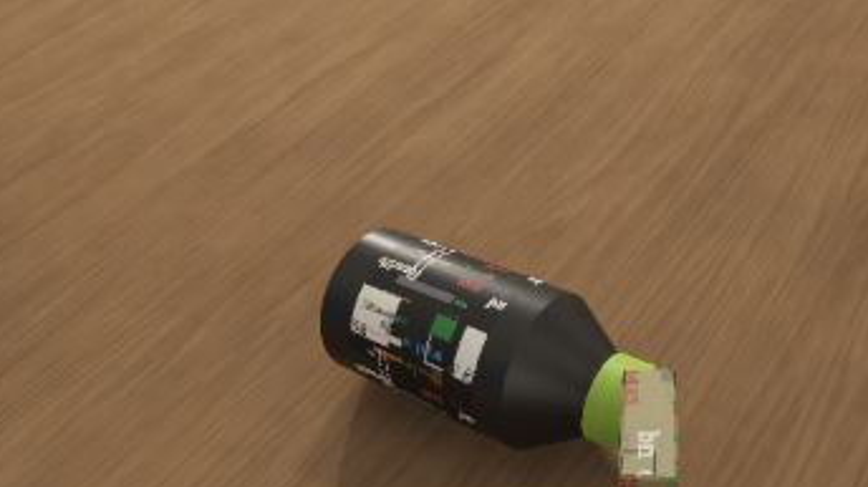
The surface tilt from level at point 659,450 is 0 deg.
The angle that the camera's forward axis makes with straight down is 53 deg.
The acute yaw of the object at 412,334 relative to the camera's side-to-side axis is 38 deg.
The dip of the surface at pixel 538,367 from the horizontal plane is 48 deg.
